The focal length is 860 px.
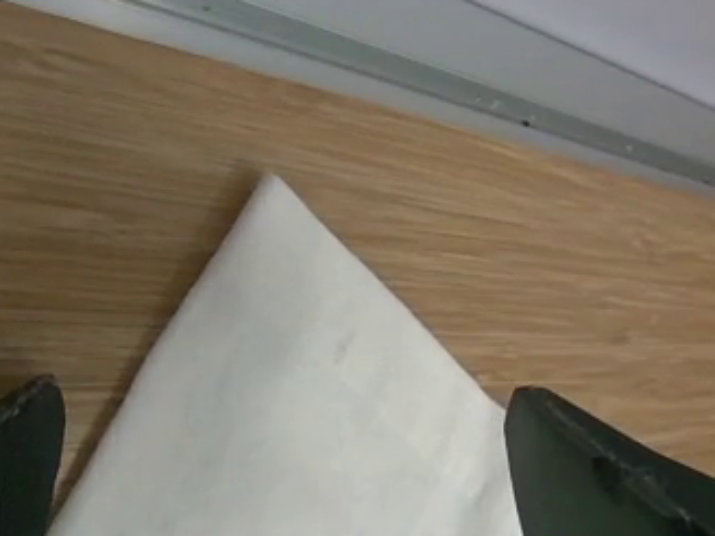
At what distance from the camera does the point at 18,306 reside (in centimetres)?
14.9

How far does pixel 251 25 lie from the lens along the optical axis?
0.185m

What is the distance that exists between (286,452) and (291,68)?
86 mm

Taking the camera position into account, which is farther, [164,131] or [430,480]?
[430,480]

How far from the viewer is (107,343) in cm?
16.1

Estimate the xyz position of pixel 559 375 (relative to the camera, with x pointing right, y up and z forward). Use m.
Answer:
(0.061, -0.033, 0.264)

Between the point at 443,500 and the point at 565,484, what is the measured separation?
11.5 cm

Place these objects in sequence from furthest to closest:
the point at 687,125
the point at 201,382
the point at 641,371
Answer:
1. the point at 687,125
2. the point at 641,371
3. the point at 201,382

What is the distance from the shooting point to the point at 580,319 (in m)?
0.269

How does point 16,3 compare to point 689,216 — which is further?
point 689,216

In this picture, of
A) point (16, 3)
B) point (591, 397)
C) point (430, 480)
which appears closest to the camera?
point (16, 3)

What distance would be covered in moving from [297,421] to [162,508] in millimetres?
37

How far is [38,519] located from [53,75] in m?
0.078

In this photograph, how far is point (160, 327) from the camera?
0.555ft

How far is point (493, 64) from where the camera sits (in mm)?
243

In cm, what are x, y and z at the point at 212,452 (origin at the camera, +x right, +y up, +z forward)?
(-3.0, -3.8, 17.6)

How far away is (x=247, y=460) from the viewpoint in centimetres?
18.2

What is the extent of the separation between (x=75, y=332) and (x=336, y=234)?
0.067 metres

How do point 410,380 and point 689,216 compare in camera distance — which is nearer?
point 410,380

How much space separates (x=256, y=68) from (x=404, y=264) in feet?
0.200

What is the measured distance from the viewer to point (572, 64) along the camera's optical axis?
0.876ft

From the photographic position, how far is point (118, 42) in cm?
16.0

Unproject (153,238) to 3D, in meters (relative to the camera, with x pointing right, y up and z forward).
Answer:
(-0.040, 0.006, 0.167)
